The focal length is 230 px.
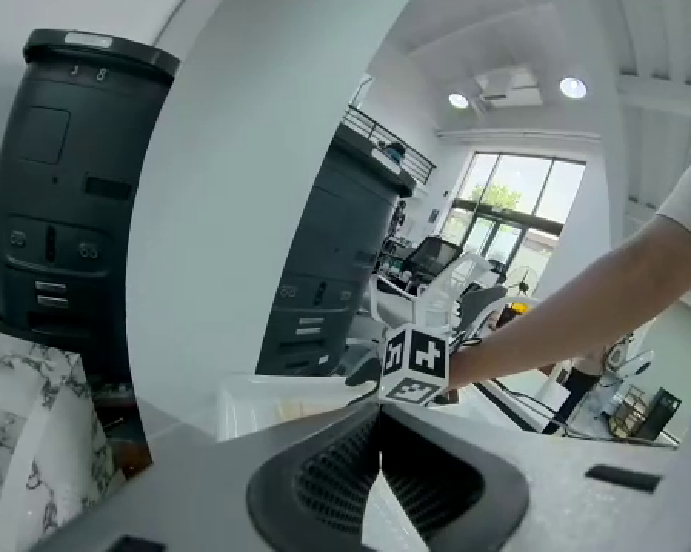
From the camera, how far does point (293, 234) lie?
1.080 ft

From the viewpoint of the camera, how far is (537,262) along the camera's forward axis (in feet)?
13.55

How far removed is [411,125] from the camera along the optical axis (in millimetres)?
5661

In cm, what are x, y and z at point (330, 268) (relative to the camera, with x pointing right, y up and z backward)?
(-5.0, 2.5, -74.9)

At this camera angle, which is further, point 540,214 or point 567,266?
point 540,214

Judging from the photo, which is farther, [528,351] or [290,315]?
[290,315]

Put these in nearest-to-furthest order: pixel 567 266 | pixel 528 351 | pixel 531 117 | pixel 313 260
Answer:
1. pixel 528 351
2. pixel 313 260
3. pixel 567 266
4. pixel 531 117

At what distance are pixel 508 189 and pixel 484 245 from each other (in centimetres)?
160.0

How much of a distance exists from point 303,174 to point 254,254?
127mm

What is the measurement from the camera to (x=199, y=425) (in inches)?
14.99

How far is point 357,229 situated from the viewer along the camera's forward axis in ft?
2.46

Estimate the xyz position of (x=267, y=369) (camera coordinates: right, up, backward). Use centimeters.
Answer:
(-27.5, -31.8, -74.9)

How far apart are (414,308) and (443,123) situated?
720.0cm

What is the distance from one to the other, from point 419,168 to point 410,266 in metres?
5.47

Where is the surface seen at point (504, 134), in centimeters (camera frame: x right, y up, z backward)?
(388.5, 370.5, -463.7)

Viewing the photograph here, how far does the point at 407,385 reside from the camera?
243 mm

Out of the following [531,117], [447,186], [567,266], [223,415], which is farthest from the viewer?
[447,186]

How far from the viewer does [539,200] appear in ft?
13.86

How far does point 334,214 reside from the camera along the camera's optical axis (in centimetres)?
67.3

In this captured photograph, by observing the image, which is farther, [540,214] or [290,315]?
[540,214]

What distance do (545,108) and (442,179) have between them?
3.38 metres

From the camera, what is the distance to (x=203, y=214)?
0.27 metres

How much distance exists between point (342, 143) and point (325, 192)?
0.14m
